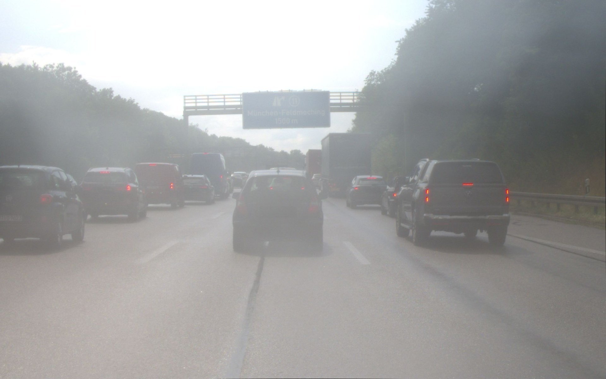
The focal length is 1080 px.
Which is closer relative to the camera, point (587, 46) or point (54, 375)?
point (54, 375)

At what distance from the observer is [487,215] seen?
21.4 m

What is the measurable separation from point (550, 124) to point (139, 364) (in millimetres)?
52373

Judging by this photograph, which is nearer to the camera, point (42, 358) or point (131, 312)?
point (42, 358)

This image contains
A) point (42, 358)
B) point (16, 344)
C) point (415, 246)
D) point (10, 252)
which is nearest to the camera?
point (42, 358)

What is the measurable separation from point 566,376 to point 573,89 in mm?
46712

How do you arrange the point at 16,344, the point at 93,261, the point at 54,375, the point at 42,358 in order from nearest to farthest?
the point at 54,375 < the point at 42,358 < the point at 16,344 < the point at 93,261

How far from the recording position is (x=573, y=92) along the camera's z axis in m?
52.8

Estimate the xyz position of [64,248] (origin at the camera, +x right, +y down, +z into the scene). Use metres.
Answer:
(-4.55, 1.20, 20.81)

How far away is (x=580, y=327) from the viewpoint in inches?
420

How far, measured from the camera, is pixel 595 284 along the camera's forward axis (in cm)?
1517

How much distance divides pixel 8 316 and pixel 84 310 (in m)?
0.81

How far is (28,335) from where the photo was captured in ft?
32.6

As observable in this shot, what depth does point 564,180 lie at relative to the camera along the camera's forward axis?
172ft

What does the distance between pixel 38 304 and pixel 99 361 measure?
13.7 feet

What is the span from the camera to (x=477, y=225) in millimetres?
21450

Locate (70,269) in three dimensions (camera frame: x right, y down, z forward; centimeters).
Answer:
(-355, 129, 1670)

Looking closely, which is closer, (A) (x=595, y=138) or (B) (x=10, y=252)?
(B) (x=10, y=252)

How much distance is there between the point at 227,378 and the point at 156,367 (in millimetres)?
613

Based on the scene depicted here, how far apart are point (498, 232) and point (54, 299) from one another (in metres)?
10.9

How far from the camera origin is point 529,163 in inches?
2235

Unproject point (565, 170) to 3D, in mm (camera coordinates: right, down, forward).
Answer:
(13046, -772, 53390)

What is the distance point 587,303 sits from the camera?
1271 cm
